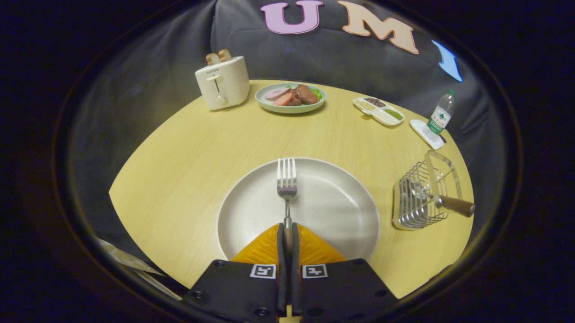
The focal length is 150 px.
Depth-wise, which is further back, pixel 335,116 or pixel 317,176? pixel 335,116
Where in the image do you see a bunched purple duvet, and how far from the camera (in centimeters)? can't see any bunched purple duvet
depth of pixel 295,213
Report lengths in centimeters. ~19.6 centimeters
